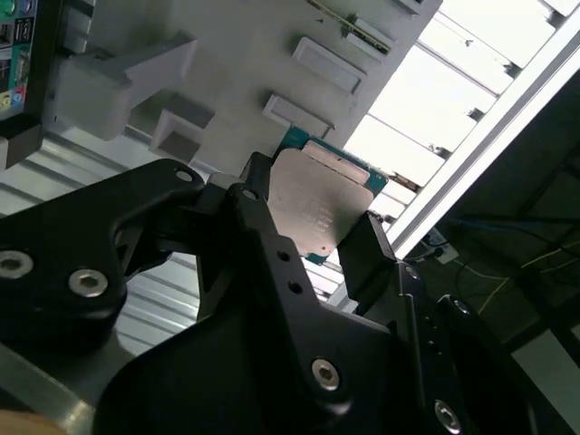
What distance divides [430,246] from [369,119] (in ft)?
3.737

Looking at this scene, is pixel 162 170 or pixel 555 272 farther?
pixel 555 272

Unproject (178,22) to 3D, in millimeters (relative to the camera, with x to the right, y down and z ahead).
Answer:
(-82, -143, 264)

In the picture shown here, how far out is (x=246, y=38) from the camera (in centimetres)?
26.8

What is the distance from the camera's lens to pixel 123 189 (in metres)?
0.088

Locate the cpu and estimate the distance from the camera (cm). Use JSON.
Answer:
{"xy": [319, 194], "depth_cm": 14.5}

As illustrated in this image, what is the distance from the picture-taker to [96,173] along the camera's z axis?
34.3 centimetres

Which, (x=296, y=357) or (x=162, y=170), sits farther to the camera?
(x=162, y=170)

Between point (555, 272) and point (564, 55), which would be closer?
point (564, 55)

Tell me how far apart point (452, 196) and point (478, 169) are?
0.033 meters

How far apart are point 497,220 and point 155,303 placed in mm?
1188

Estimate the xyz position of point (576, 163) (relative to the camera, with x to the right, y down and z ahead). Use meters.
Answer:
(0.920, -0.164, 1.133)

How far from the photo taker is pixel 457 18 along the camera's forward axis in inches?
10.27

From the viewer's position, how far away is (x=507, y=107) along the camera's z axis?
11.45 inches

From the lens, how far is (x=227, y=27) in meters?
0.265

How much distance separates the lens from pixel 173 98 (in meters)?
0.293

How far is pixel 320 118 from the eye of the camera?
0.292 metres

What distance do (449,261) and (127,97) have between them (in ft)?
4.667
